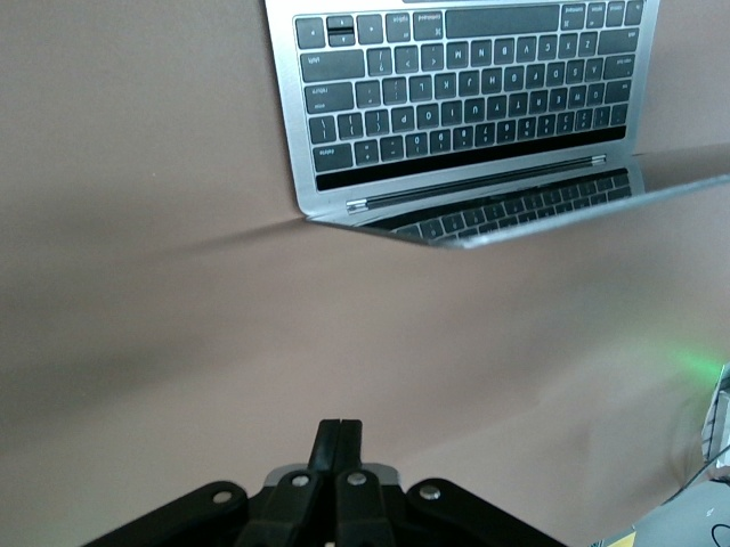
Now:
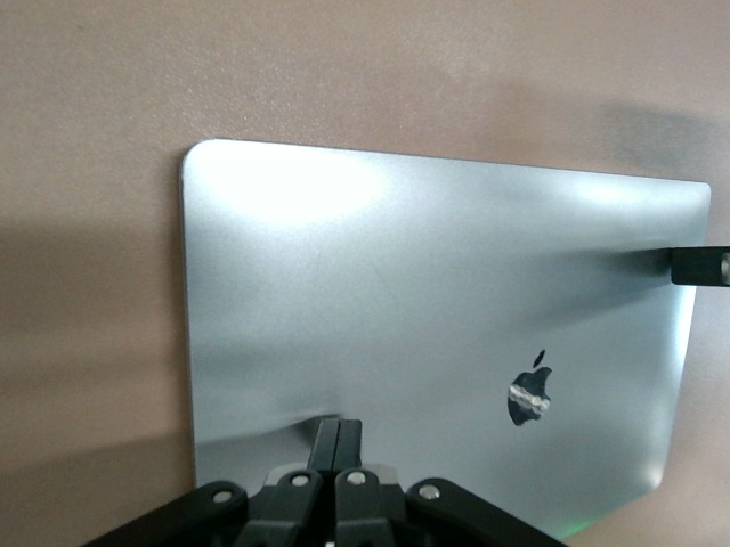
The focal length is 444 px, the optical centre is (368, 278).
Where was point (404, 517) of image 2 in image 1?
on the gripper
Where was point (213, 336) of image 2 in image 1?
out of view
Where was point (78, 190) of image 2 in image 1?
out of view
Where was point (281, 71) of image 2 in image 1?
out of view
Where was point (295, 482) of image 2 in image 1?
on the gripper
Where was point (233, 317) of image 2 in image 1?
out of view
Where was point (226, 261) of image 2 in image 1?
out of view
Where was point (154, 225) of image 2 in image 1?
out of view
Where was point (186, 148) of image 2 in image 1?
out of view
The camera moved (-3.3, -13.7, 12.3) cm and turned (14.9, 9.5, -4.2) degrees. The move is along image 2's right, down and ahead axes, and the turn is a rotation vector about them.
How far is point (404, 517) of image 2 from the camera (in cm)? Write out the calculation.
Match in image 1: it moves with the camera, so can't triangulate
Depth ~ 10.9 cm
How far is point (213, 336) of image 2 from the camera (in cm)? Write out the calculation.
Match in image 1: out of view, so can't triangulate
Depth ~ 14.3 cm
